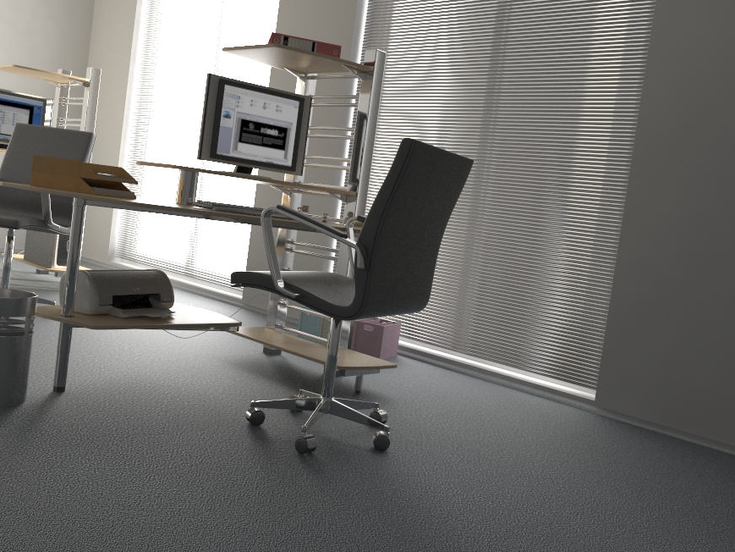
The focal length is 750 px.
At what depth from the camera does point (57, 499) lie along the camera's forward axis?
188 centimetres

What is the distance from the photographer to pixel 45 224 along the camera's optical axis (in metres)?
4.03

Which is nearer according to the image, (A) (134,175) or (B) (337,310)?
(B) (337,310)

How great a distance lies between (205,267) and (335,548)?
437 centimetres

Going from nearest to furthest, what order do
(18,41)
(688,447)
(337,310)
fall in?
(337,310)
(688,447)
(18,41)

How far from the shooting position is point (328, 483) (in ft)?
7.28

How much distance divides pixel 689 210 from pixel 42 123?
4398mm

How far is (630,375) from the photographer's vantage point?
348 centimetres

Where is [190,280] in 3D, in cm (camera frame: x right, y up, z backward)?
(-145, -4, -620)

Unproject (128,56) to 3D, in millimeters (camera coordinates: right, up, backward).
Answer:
(-2140, 1965, -6741)

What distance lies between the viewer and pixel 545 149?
3.90 metres

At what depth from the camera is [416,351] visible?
437cm

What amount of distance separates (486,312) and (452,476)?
5.91 ft

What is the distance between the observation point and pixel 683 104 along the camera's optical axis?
3.34m

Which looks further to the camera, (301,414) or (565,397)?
(565,397)

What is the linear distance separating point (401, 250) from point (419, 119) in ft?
7.14

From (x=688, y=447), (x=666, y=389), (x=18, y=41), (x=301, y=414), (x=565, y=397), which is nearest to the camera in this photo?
(x=301, y=414)

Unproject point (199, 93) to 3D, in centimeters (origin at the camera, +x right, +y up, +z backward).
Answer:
(-141, 152, -629)

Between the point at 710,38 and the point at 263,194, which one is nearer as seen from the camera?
the point at 710,38

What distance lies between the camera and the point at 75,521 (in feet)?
5.83

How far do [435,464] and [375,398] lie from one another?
820mm

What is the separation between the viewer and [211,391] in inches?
121

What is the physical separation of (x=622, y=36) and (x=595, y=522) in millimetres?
2459
